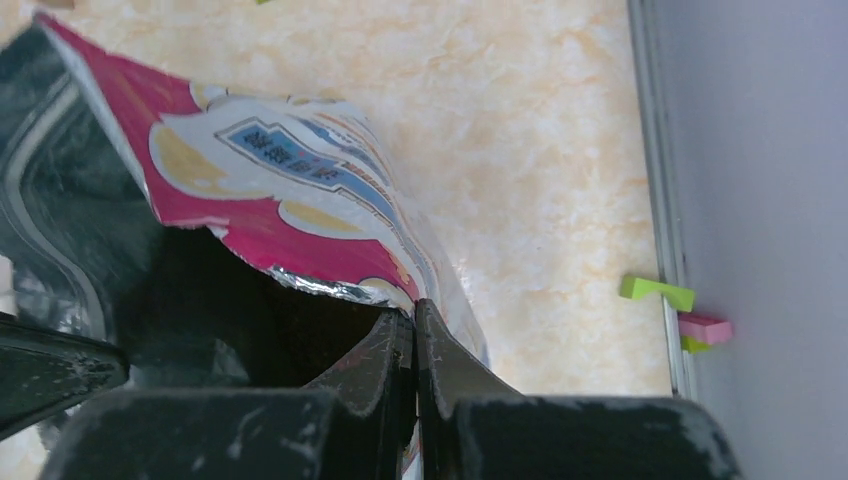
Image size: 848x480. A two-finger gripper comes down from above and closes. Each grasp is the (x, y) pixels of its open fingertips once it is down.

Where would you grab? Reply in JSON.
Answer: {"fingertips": [[649, 301], [655, 274]]}

